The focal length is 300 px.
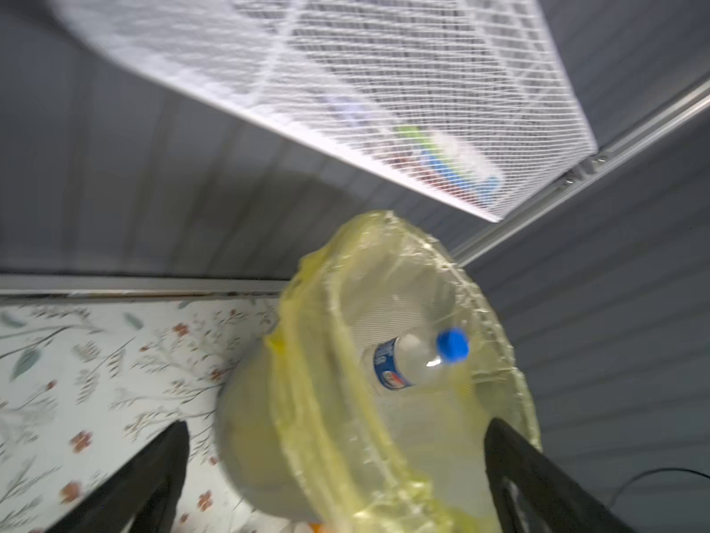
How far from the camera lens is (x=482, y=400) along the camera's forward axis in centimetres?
35.1

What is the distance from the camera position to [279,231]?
1.490ft

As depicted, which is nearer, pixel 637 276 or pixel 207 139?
pixel 207 139

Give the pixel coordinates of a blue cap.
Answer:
(453,345)

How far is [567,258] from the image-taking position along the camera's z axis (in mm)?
655

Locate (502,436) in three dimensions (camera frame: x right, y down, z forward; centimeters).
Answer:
(4.1, 4.5, 8.7)

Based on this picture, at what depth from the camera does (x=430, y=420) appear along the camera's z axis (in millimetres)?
345

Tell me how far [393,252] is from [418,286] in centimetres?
6.3

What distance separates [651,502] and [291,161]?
80.3cm

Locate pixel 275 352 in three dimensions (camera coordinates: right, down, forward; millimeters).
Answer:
(-65, 65, 239)

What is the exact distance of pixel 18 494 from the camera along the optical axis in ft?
0.796

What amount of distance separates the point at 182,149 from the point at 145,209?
0.095m

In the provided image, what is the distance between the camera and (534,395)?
0.687 metres

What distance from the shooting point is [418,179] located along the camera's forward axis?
0.234 metres

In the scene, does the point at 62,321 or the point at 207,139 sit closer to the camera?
the point at 207,139

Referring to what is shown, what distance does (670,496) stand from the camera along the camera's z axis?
0.541 meters

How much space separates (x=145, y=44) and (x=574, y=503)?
17.2cm

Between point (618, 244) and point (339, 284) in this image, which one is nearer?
point (339, 284)
